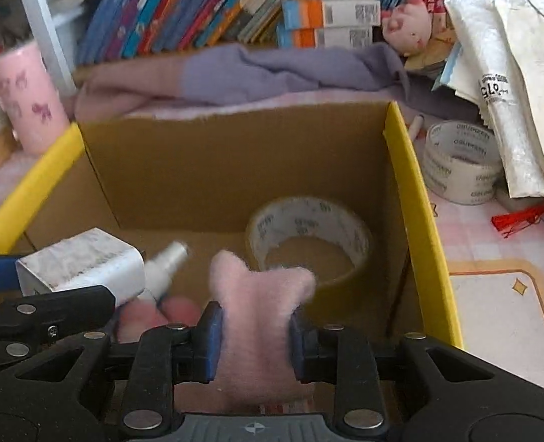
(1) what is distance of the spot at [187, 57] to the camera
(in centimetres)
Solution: 48.7
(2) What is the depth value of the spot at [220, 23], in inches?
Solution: 22.4
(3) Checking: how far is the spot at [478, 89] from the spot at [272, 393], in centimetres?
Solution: 33.9
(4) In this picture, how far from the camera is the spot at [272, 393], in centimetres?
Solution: 11.7
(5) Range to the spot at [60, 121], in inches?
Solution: 18.7
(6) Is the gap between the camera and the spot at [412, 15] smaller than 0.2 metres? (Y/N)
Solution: N
